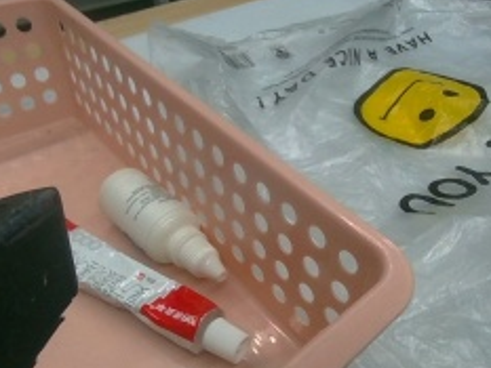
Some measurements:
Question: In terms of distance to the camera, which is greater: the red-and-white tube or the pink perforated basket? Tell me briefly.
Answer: The pink perforated basket, it's more distant.

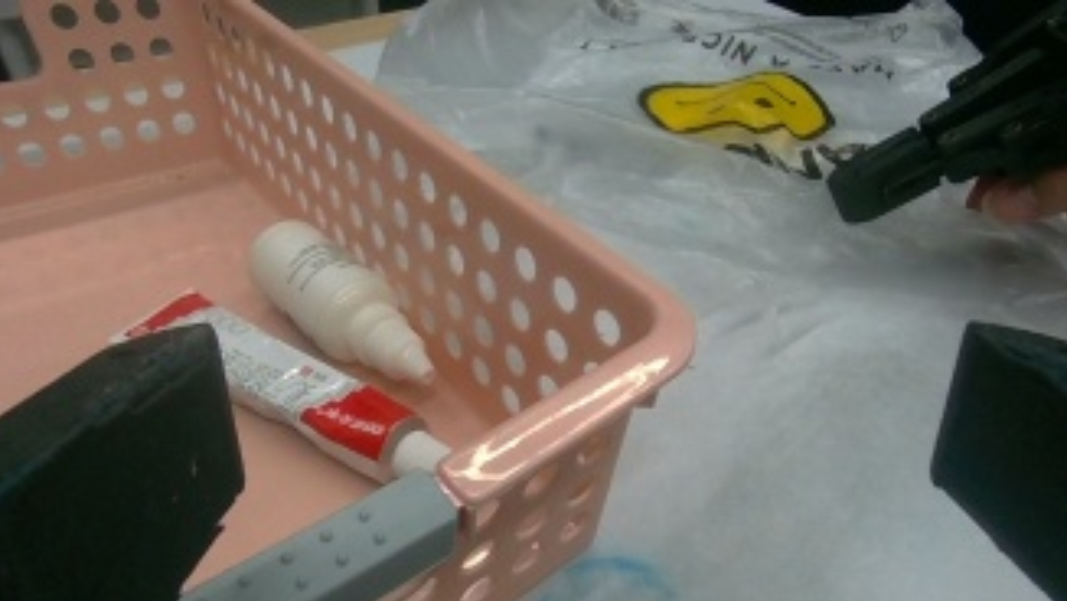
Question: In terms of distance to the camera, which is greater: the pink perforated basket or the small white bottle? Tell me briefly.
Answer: The pink perforated basket, it's more distant.

